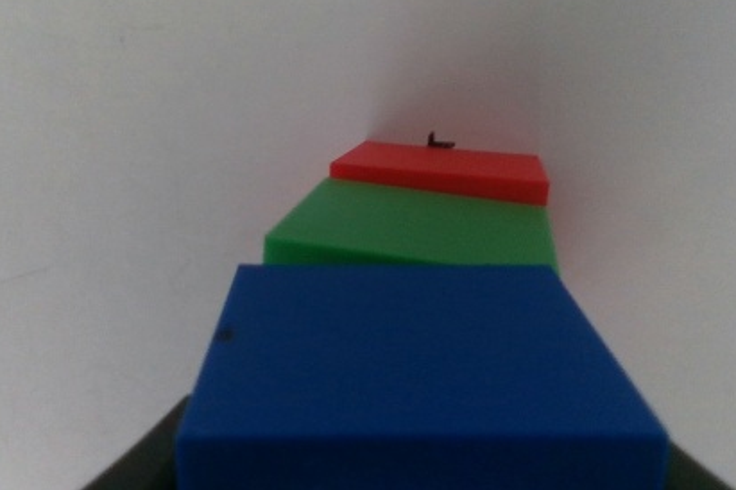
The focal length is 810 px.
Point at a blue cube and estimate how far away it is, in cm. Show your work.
Location: (421, 426)
Edges: (187, 414), (652, 414)
Size in the image = 652 - 187 = 465 px
Real size: about 5.4 cm
Distance from the camera = focal length * real size / size in the image = 810 * 5.4 / 465 = 9.4 cm
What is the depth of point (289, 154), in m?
0.226
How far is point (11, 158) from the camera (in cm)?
23.6
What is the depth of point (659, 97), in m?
0.205
